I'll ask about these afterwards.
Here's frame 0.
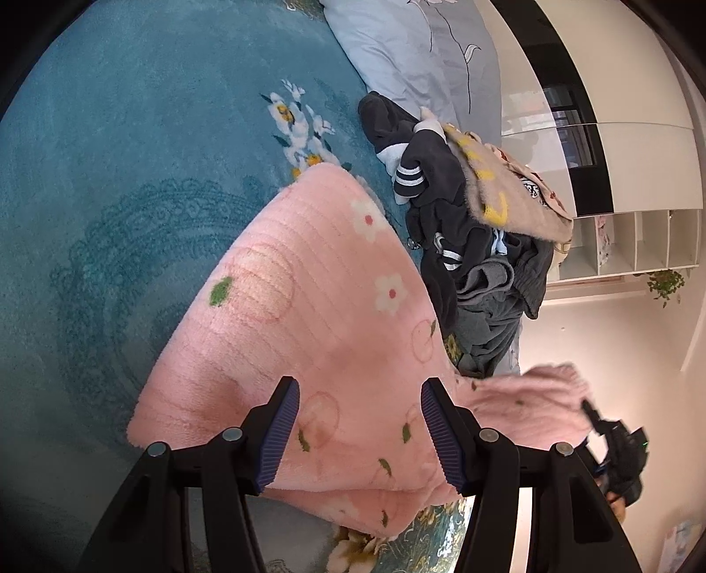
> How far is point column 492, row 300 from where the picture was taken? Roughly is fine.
About 18 in.
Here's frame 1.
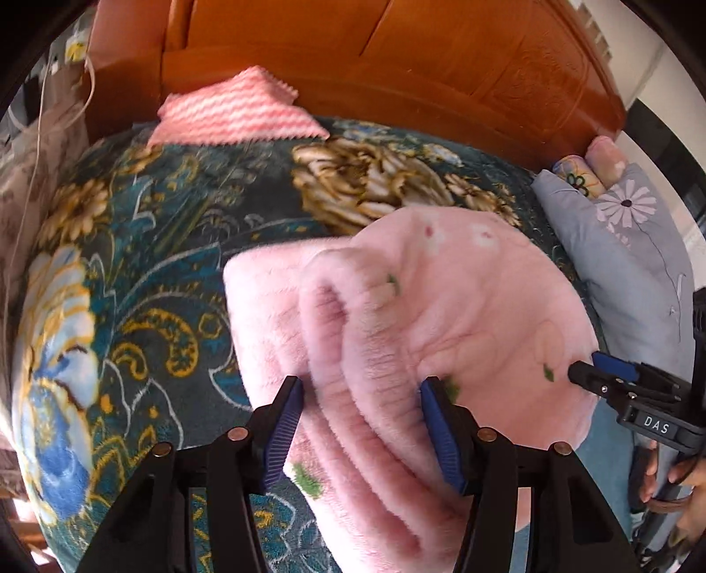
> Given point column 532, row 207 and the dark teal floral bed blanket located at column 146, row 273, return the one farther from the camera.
Point column 532, row 207 is further away.
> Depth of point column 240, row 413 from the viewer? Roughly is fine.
It's 5 in away.
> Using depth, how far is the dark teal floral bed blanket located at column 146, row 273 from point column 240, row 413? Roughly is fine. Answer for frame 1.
Just about 5 in.
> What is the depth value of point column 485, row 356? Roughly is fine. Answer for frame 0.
It's roughly 20 in from the lens.
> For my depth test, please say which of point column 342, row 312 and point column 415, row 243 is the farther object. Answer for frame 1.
Point column 415, row 243.
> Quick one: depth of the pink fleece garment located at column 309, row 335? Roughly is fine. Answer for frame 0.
Somewhere near 6 in.
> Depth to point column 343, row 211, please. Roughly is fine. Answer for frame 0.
About 7 in.
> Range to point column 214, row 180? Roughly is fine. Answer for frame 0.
Estimated at 6 in.
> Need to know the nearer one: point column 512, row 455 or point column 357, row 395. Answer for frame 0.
Point column 512, row 455, it seems.
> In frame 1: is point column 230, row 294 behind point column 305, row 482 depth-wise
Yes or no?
Yes.
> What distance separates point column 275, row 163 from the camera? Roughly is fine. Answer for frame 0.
8 in.
